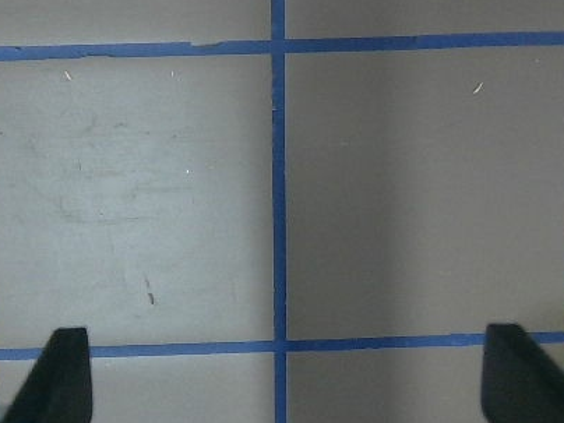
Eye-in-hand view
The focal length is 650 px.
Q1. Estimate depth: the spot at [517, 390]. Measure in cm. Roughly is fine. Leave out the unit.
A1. 13

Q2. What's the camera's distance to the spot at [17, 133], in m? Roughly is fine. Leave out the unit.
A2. 0.47

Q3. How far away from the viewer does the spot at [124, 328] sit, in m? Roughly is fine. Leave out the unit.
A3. 0.52

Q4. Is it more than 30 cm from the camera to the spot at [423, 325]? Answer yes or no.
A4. Yes

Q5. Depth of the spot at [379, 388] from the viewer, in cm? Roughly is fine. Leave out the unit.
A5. 55

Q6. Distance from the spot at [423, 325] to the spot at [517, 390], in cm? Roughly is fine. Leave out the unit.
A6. 42

